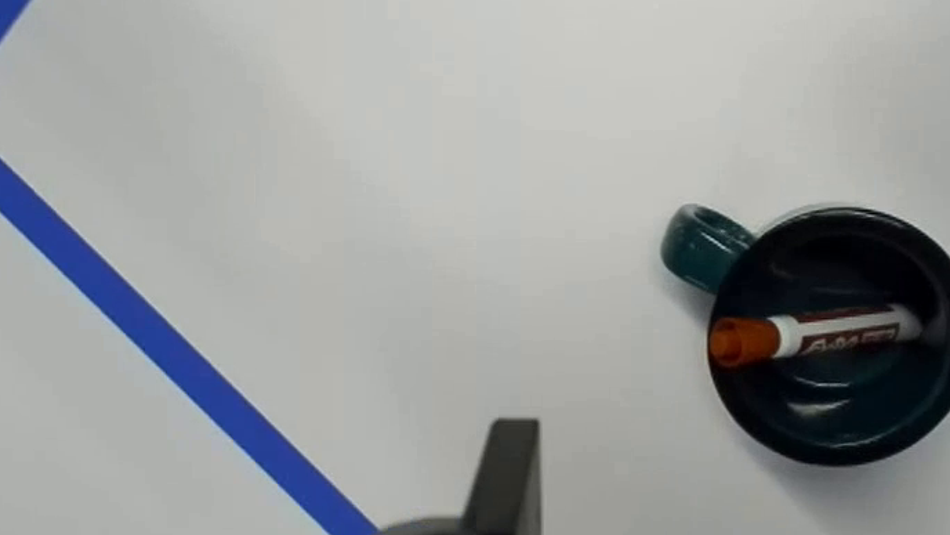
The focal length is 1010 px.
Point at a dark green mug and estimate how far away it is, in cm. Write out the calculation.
Pixel: (865, 414)
Opposite edges: (816, 463), (818, 208)
Size in the image = sqrt((818 - 816)**2 + (463 - 208)**2) = 255 px
True size ~ 10.3 cm
Depth = focal length * true size / size in the image = 1010 * 10.3 / 255 = 40.8 cm
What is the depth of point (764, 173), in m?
0.479
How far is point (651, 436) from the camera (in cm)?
51.3
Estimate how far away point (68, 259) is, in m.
0.547
